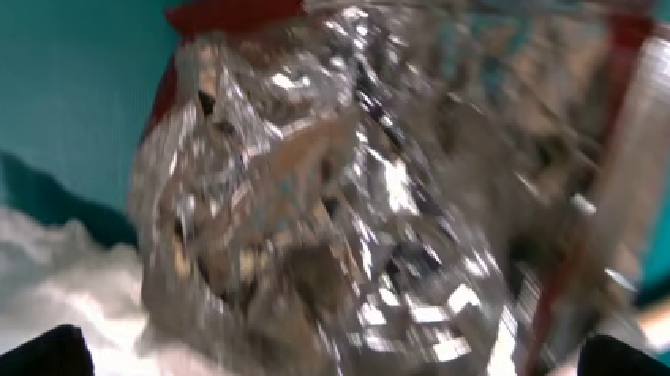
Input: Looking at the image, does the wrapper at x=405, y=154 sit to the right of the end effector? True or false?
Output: true
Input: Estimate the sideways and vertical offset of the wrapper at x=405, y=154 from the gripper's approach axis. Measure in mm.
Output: right by 14 mm, up by 32 mm
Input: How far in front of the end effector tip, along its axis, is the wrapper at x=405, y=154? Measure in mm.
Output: 21 mm
